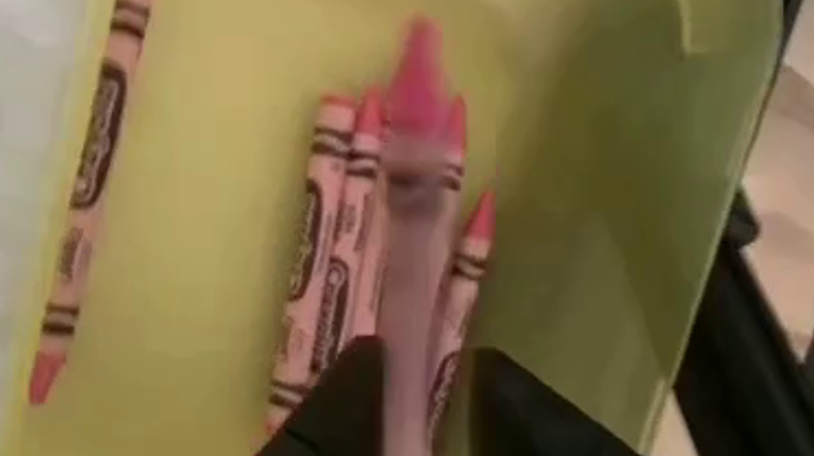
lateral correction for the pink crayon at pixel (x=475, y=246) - right
